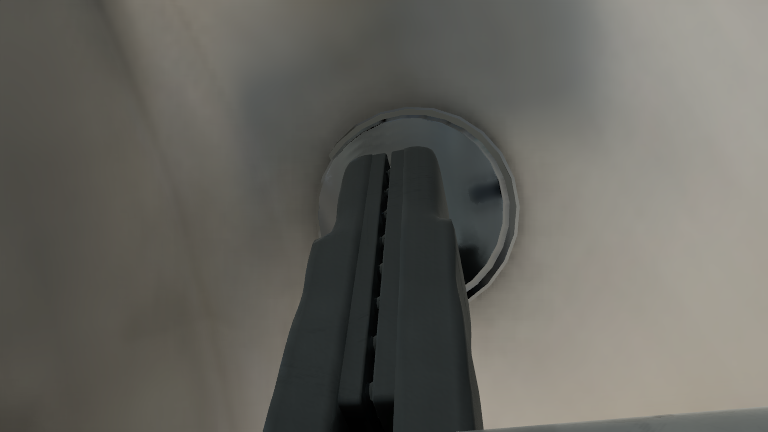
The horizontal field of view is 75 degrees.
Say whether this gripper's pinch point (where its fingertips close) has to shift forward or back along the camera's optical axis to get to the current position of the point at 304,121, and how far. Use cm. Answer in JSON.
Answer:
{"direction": "forward", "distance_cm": 1.9}

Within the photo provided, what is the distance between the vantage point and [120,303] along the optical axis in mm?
125

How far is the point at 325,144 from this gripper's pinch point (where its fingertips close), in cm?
2.9

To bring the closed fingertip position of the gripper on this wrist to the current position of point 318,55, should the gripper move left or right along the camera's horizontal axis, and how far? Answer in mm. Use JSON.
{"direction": "left", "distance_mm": 26}

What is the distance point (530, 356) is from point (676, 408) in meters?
0.040

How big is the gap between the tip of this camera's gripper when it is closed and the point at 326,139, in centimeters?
3.0

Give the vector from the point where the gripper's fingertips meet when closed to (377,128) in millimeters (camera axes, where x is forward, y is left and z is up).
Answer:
(10, 7, 9)

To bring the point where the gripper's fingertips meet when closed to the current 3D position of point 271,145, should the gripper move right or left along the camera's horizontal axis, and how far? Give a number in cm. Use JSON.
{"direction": "left", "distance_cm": 4.1}

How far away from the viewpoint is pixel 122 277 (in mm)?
128

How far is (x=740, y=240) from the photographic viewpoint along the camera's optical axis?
0.457 feet

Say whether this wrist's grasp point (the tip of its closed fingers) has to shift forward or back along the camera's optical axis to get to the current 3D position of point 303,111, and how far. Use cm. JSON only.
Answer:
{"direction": "forward", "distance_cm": 1.9}

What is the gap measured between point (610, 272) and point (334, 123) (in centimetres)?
9.5

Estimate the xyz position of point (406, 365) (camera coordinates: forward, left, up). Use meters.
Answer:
(0.069, -0.003, -0.020)

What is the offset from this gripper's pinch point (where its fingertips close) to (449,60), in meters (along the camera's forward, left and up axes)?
(0.015, -0.016, 0.031)

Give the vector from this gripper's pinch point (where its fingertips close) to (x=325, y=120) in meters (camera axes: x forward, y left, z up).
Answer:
(0.018, 0.023, 0.013)

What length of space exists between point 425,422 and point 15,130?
0.116 m

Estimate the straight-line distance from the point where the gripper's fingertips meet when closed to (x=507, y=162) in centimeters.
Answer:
3.5

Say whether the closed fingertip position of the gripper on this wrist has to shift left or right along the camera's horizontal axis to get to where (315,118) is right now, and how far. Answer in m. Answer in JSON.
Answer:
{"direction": "left", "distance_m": 0.027}

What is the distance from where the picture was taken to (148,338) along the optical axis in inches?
5.05

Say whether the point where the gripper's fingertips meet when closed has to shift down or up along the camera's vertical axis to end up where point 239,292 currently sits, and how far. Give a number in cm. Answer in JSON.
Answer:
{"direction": "down", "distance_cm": 4.1}
